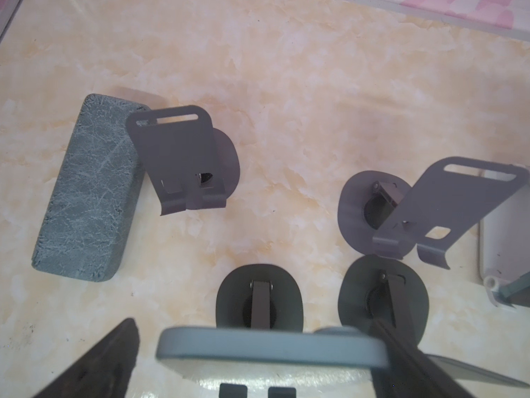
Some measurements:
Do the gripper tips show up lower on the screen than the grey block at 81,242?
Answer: yes
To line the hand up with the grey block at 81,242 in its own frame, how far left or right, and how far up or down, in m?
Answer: left: 0.150 m and down: 0.038 m
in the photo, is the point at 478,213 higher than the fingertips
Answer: yes
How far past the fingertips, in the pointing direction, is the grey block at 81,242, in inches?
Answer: 4.2 in
